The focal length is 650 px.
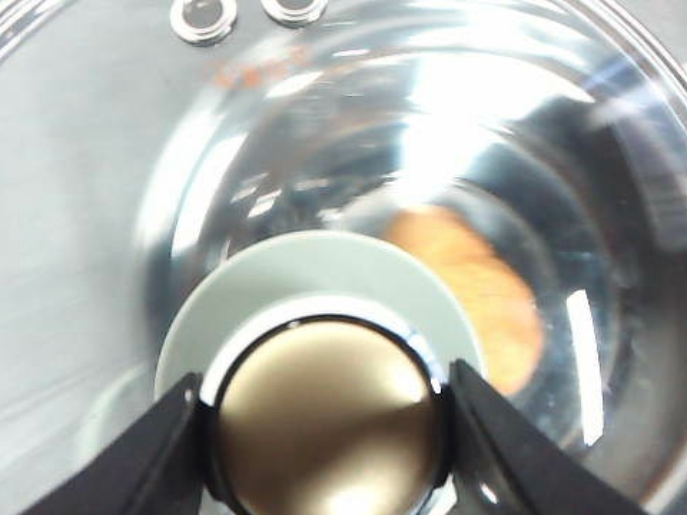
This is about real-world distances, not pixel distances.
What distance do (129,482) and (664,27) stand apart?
0.430m

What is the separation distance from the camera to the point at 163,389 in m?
0.111

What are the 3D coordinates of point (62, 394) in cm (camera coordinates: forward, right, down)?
(37.2, -15.9, 7.7)

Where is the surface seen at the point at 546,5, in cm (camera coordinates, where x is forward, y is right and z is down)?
(18.1, 5.7, -7.1)

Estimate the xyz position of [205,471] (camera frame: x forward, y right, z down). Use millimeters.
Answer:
(95, -20, 31)

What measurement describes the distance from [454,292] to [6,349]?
0.258 metres

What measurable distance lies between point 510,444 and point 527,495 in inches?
0.40

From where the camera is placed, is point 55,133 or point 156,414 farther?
point 55,133

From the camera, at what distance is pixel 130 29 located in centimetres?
39.5

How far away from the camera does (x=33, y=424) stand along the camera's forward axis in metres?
0.370

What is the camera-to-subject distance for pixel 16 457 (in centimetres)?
36.8

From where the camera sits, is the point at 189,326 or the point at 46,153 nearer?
the point at 189,326

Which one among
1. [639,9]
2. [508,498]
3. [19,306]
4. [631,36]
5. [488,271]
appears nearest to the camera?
[508,498]

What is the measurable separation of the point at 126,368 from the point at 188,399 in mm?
302

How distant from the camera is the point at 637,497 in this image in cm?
23.1

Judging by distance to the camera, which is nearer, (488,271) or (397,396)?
(397,396)

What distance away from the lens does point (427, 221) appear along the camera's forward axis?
0.299 meters

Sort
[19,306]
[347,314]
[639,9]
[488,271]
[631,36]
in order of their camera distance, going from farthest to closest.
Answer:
[639,9] → [19,306] → [488,271] → [631,36] → [347,314]

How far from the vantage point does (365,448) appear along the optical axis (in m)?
0.091

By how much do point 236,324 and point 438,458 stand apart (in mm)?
39

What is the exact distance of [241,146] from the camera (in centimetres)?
26.6

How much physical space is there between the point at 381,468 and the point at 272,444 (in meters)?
0.015

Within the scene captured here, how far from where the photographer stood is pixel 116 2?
39.7cm
